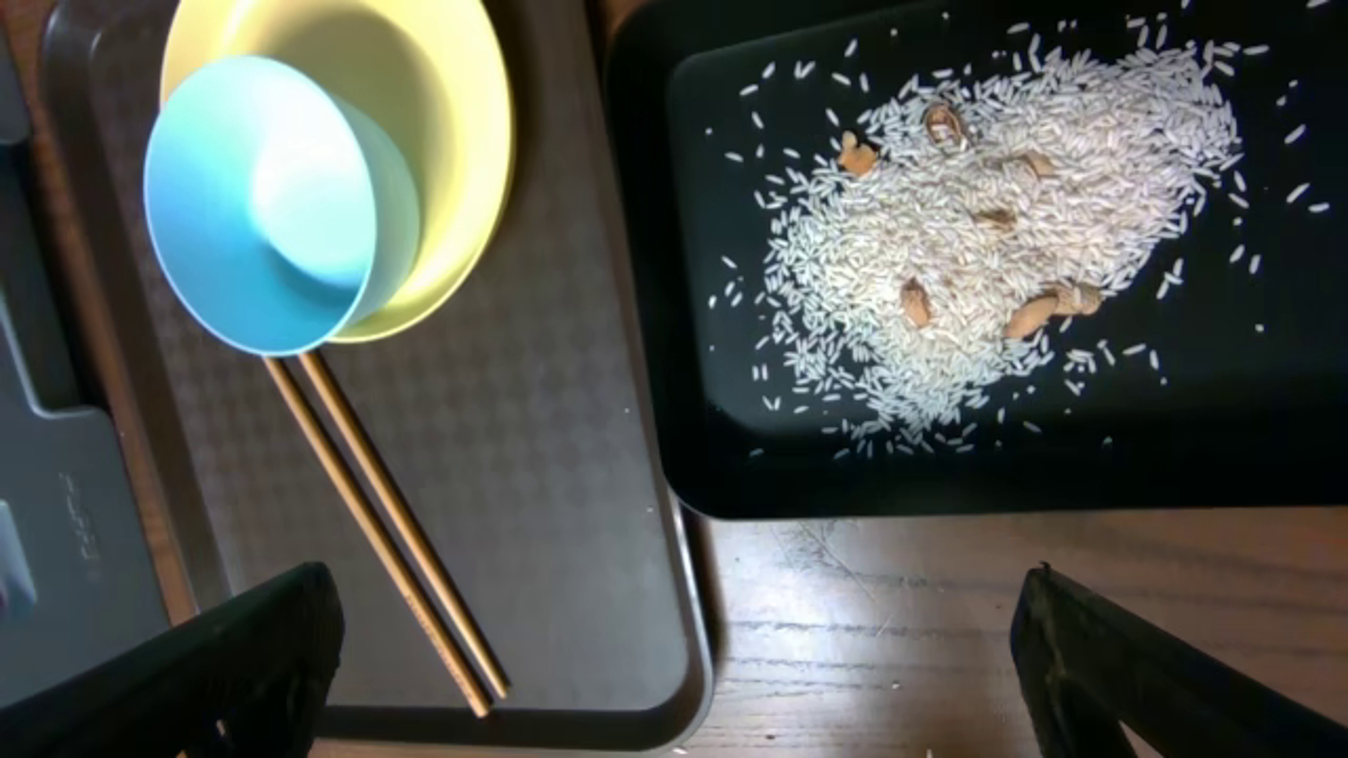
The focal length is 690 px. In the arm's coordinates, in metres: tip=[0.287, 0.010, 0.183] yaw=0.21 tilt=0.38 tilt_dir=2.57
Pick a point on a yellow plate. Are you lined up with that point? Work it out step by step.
Yellow plate: at (401, 55)
Where the gripper would land: (799, 386)
Error right in the image ≈ -0.176 m
Error up in the image ≈ 0.139 m
Image right, in the arm's axes = (cos(yaw), sin(yaw)) = (cos(0.21), sin(0.21)) = (0.978, 0.208)
Image up, in the arm's axes = (-sin(yaw), cos(yaw)) = (-0.208, 0.978)
Move = error right × image right + error up × image up = -0.176 × (0.978, 0.208) + 0.139 × (-0.208, 0.978) = (-0.201, 0.099) m
Target = tip + move = (0.287, 0.010) + (-0.201, 0.099) = (0.086, 0.109) m
Length of the move = √((-0.201)² + 0.099²) = 0.224 m
Lined up (within 0.02 m)? 0.224 ≥ 0.02, so no
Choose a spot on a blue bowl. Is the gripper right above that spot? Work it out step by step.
Blue bowl: at (283, 217)
Where the gripper would land: (799, 386)
Error right in the image ≈ -0.247 m
Error up in the image ≈ 0.070 m
Image right, in the arm's axes = (cos(yaw), sin(yaw)) = (cos(0.21), sin(0.21)) = (0.978, 0.208)
Image up, in the arm's axes = (-sin(yaw), cos(yaw)) = (-0.208, 0.978)
Move = error right × image right + error up × image up = -0.247 × (0.978, 0.208) + 0.070 × (-0.208, 0.978) = (-0.256, 0.017) m
Target = tip + move = (0.287, 0.010) + (-0.256, 0.017) = (0.031, 0.027) m
Length of the move = √((-0.256)² + 0.017²) = 0.257 m
Lined up (within 0.02 m)? 0.257 ≥ 0.02, so no
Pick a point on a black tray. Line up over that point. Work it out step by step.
Black tray: at (1228, 441)
Where the gripper would land: (799, 386)
Error right in the image ≈ 0.151 m
Error up in the image ≈ -0.012 m
Image right, in the arm's axes = (cos(yaw), sin(yaw)) = (cos(0.21), sin(0.21)) = (0.978, 0.208)
Image up, in the arm's axes = (-sin(yaw), cos(yaw)) = (-0.208, 0.978)
Move = error right × image right + error up × image up = 0.151 × (0.978, 0.208) + (-0.012) × (-0.208, 0.978) = (0.150, 0.020) m
Target = tip + move = (0.287, 0.010) + (0.150, 0.020) = (0.437, 0.030) m
Length of the move = √(0.150² + 0.020²) = 0.151 m
Lined up before moving (within 0.02 m)? 0.151 ≥ 0.02, so no
